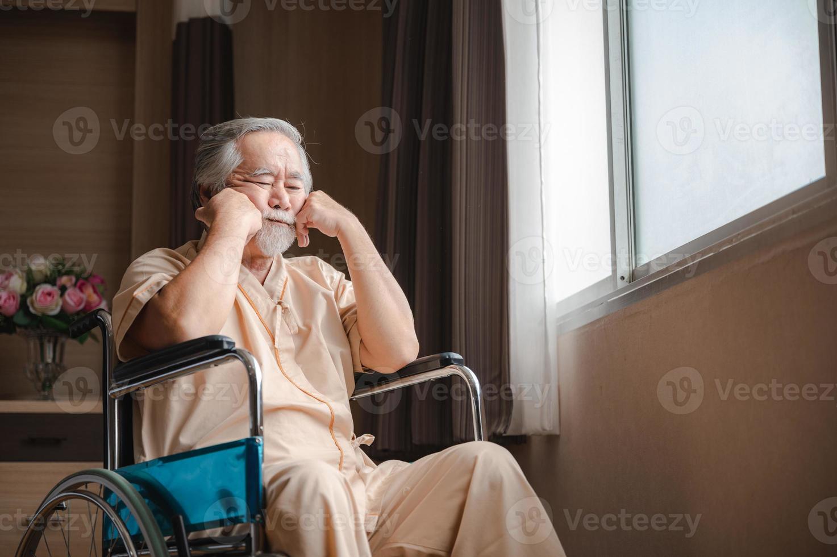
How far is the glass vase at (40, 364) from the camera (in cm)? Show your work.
Edges: (43, 330), (43, 400)
True size ~ 25.1 cm
Size in the image = 400 - 330 = 70 px
Focal length ~ 790 px
Distance = focal length * true size / size in the image = 790 * 25.1 / 70 = 283.3 cm
